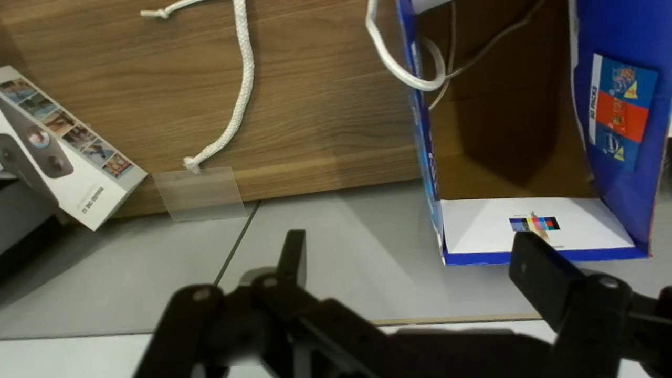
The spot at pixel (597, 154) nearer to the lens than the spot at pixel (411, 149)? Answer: yes
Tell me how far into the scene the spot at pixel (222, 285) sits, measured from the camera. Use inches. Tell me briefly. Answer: It's about 19.1 inches away.
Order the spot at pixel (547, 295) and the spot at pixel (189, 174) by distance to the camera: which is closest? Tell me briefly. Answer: It looks like the spot at pixel (547, 295) is nearer.
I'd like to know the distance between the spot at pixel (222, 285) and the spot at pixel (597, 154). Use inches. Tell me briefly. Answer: Roughly 17.0 inches in a straight line.
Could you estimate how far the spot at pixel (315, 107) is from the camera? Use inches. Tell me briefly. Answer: Approximately 20.8 inches.
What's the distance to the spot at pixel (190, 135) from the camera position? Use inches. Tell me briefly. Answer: Close to 22.5 inches.
